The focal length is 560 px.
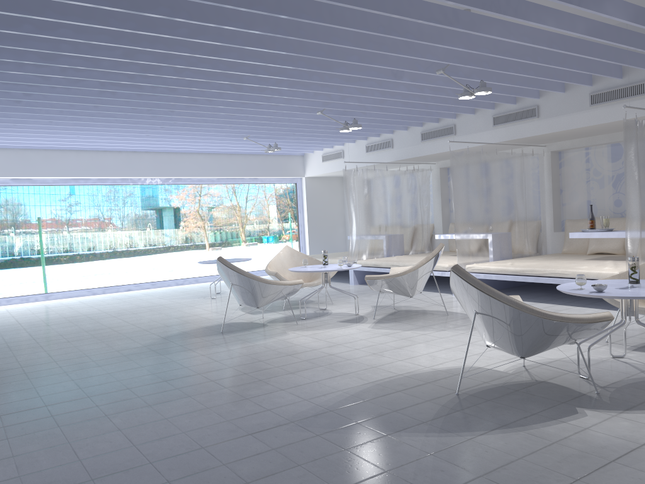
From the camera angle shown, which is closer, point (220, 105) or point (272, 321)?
point (272, 321)

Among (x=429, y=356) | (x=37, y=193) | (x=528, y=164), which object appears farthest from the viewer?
(x=37, y=193)

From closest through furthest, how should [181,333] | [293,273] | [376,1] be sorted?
1. [376,1]
2. [181,333]
3. [293,273]

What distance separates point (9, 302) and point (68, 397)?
619 cm

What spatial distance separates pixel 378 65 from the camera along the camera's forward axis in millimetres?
5166

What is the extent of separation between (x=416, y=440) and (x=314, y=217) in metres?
9.44

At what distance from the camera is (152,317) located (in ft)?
22.3

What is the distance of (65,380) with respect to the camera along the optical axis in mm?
4041

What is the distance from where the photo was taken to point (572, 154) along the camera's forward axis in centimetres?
807

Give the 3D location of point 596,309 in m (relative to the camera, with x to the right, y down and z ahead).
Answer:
(2.79, 0.69, 5.67)

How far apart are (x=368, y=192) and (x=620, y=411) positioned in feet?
21.4

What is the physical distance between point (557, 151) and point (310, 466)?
7179 millimetres

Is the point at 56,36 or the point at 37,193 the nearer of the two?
the point at 56,36

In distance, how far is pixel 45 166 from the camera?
9.01 meters

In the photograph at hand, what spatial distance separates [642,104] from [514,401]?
4.54 m

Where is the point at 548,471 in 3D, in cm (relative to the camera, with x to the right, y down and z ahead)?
(91, 92, 224)

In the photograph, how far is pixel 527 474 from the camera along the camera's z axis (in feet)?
7.28

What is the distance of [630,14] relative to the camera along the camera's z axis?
4.31m

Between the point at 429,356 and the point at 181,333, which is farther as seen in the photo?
the point at 181,333

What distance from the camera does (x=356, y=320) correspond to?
19.1 feet

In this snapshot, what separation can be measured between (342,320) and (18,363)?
3002 millimetres

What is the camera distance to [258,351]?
4624mm

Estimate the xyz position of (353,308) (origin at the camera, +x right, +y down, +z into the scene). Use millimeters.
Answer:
(362, 787, 6612)
